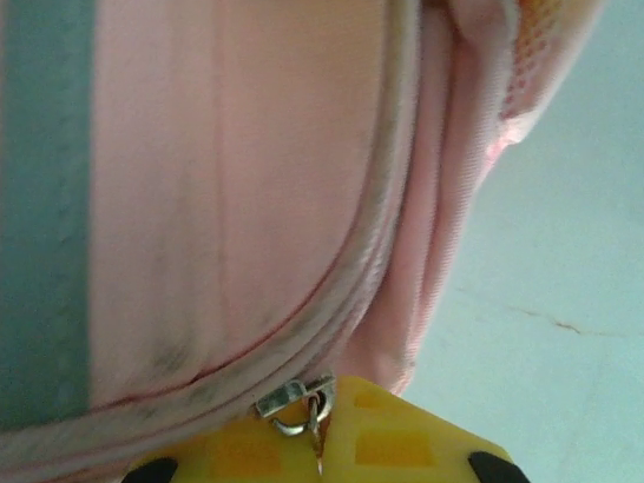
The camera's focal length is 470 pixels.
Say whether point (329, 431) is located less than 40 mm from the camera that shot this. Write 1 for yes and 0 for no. 0
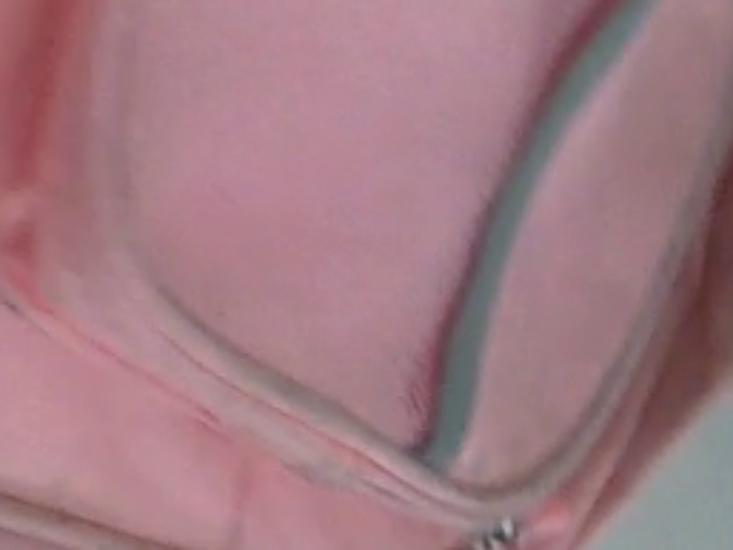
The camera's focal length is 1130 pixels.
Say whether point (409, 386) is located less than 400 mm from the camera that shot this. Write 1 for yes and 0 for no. 1
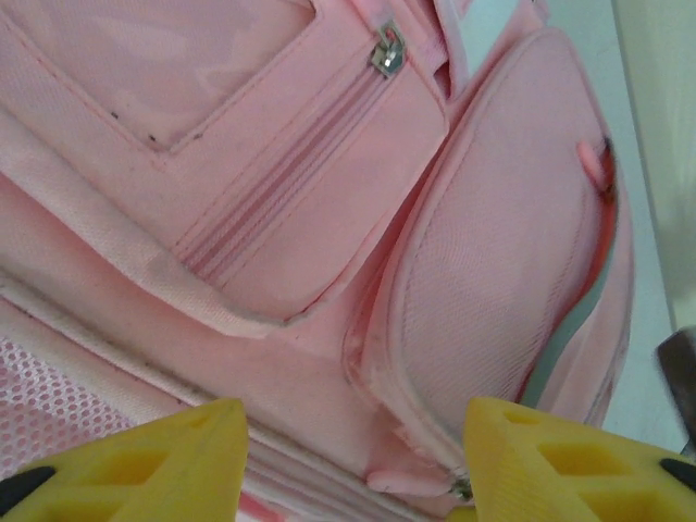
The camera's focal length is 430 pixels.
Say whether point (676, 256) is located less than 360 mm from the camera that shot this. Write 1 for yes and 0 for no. 0
